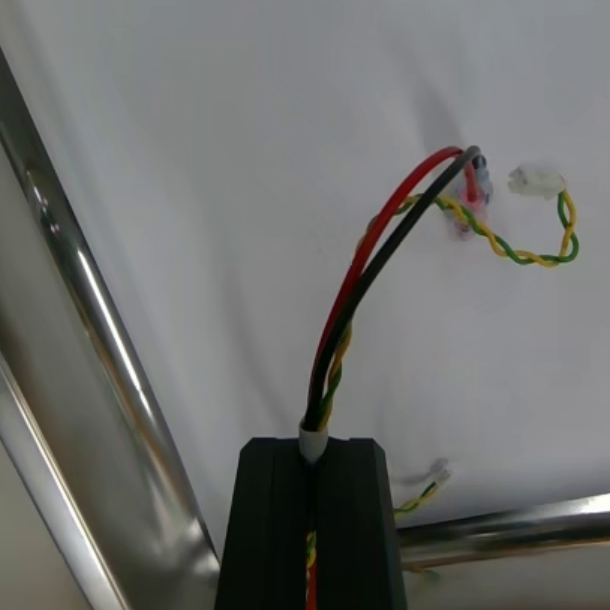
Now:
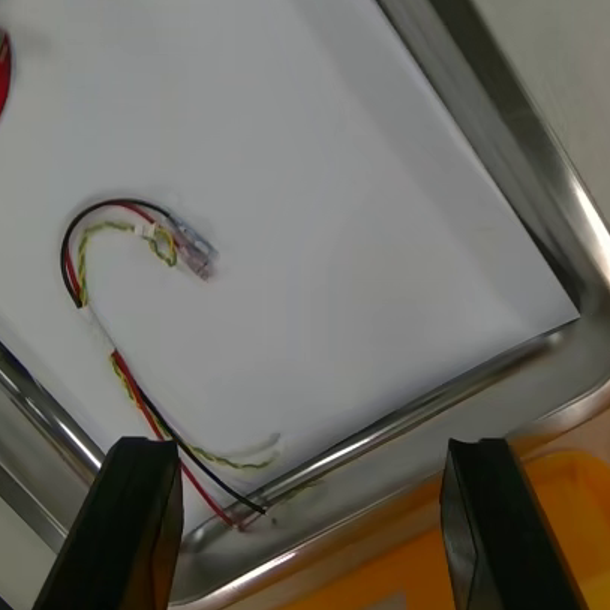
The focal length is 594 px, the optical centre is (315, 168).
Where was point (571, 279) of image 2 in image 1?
out of view
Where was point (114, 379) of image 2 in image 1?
[227, 319]
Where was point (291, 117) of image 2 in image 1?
out of view
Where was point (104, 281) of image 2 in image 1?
[280, 165]
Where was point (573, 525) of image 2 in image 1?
out of view
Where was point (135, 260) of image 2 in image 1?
[347, 148]
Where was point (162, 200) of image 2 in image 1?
[438, 65]
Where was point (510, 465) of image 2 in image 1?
on the gripper
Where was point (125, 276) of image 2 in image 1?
[317, 169]
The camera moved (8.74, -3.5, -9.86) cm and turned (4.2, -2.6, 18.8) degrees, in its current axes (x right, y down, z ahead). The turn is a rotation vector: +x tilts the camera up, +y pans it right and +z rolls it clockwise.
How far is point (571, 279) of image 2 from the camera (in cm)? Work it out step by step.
Match in image 1: out of view, so can't triangulate
Estimated depth: about 22.9 cm
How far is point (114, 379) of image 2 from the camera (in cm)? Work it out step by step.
Match in image 1: (227, 319)
Lens distortion: small
Corrected for the turn = (227, 319) rotated by (-4.2, 2.6, -18.8) degrees = (314, 381)
Parallax in x = 314 - 114 = 200 px
Pixels from centre = 314 - 315 = -1 px
Depth = (focal length * move right - pixels from centre * move ahead) / parallax = (594 * 8.74 - (-1) * (-9.86)) / 200 = (5191.56 - 9.86) / 200 = 5181.7 / 200 = 25.9 cm
